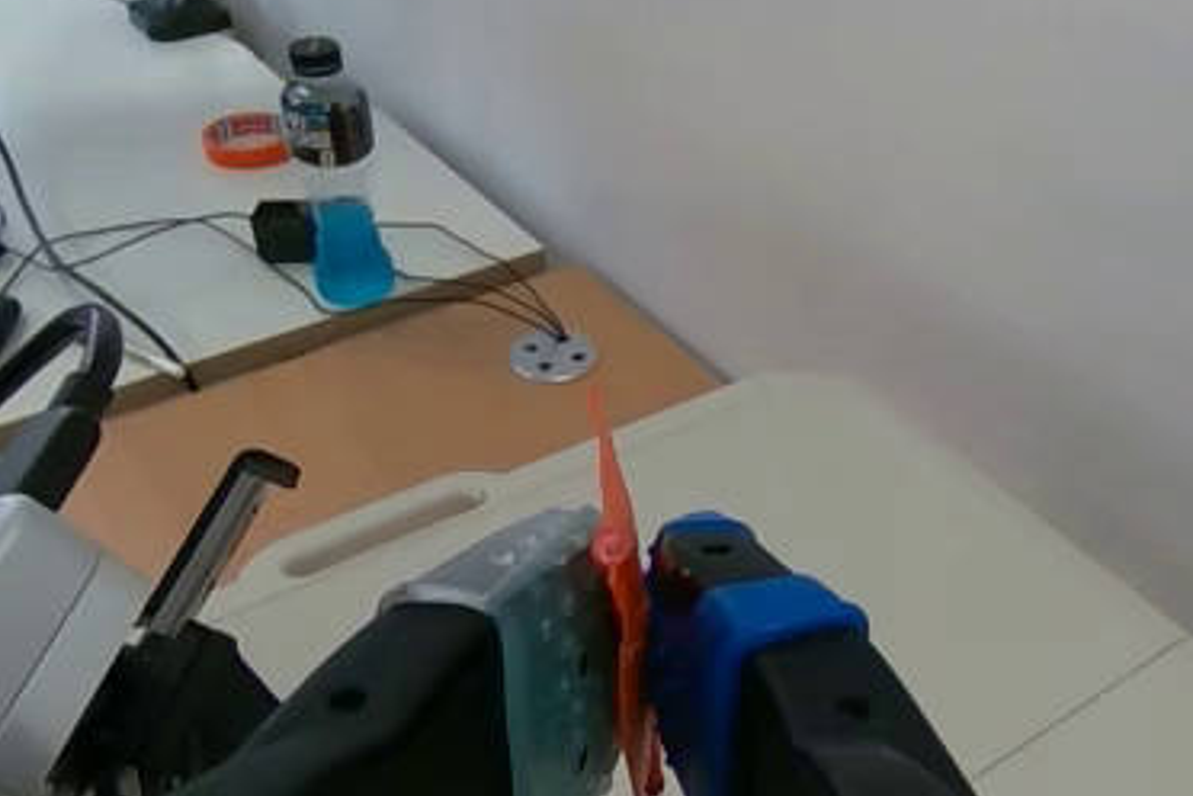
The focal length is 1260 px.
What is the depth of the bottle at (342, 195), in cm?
103.2
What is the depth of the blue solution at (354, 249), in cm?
107.0
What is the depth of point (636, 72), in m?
0.99
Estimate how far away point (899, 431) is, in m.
0.68
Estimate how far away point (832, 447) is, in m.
0.67
